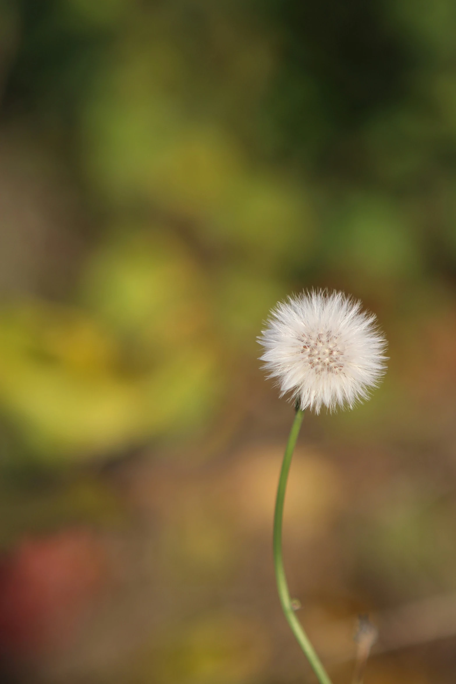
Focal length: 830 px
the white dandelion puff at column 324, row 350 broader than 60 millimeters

No.

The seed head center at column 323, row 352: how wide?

Roughly 11 millimeters.

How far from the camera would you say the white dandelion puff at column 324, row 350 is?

Roughly 174 millimeters.

